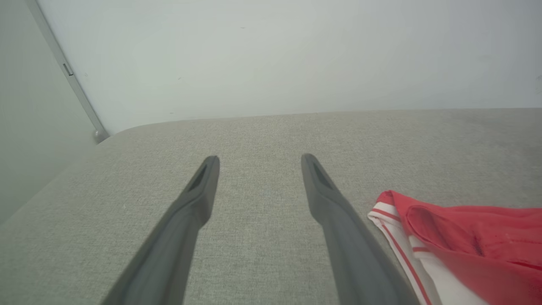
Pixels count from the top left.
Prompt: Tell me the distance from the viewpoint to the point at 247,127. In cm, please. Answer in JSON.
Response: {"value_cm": 41.1}

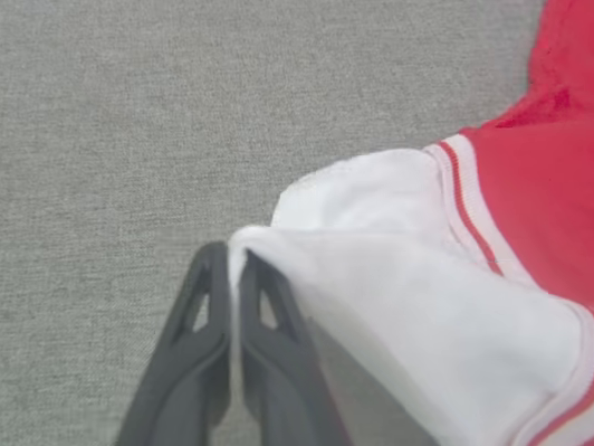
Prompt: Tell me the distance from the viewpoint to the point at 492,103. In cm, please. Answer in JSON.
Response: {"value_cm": 25.0}

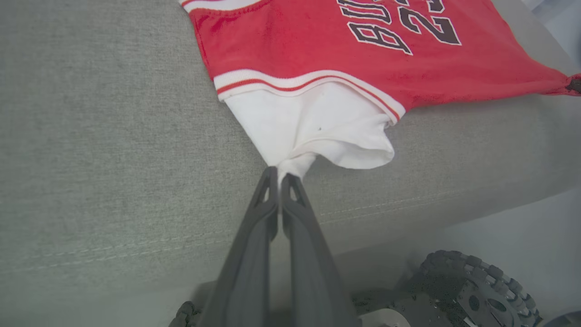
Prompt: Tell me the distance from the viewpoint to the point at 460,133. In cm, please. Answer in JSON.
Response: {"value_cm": 23.0}

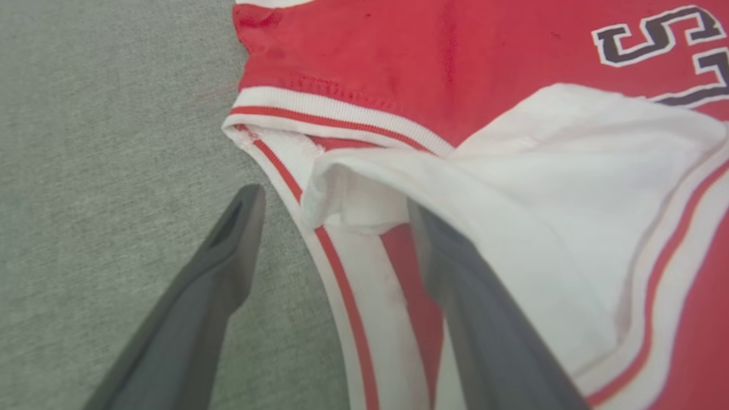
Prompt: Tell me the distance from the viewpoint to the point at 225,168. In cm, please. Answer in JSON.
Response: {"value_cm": 14.5}

